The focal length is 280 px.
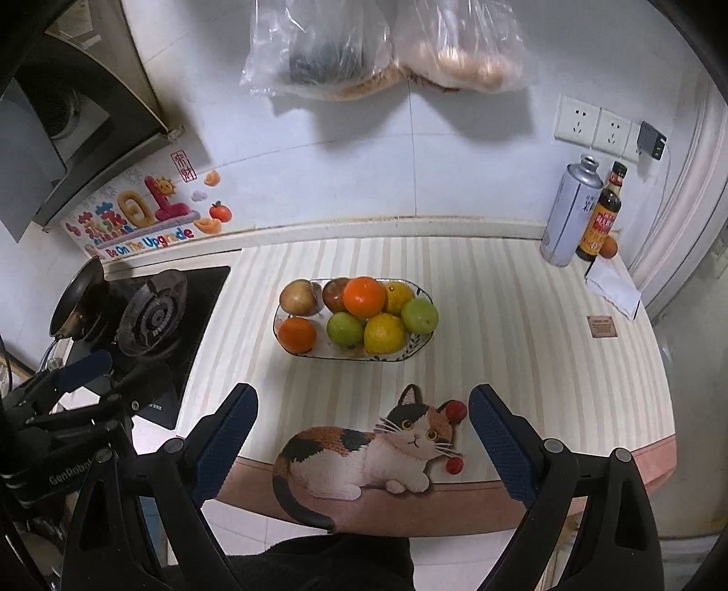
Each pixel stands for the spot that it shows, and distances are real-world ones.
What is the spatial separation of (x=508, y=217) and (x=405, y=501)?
57.2 centimetres

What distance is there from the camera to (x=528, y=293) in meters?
0.47

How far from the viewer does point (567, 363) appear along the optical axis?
0.39m

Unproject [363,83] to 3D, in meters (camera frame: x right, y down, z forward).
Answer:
(0.002, -0.315, 0.300)

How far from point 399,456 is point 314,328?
262 mm

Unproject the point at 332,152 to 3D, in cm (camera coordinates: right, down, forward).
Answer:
(-5.4, -28.5, 45.4)

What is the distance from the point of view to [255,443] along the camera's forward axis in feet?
1.30

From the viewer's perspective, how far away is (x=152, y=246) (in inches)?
27.08

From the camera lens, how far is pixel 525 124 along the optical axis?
34.5cm

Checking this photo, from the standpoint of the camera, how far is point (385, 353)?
1.379 feet

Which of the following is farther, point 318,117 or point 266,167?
point 266,167

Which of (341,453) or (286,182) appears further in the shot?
(286,182)

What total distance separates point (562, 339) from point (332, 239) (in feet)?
1.73

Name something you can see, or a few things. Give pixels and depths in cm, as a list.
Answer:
- oval patterned dish (421, 339): 44.0 cm
- dark red apple (333, 293): 46.2 cm
- tan apple (298, 297): 46.8 cm
- spray can (569, 214): 39.7 cm

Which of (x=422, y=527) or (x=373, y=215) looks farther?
(x=373, y=215)

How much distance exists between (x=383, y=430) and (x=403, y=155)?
461 millimetres

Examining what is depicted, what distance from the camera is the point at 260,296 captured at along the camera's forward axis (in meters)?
0.57

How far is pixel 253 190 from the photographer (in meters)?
0.53
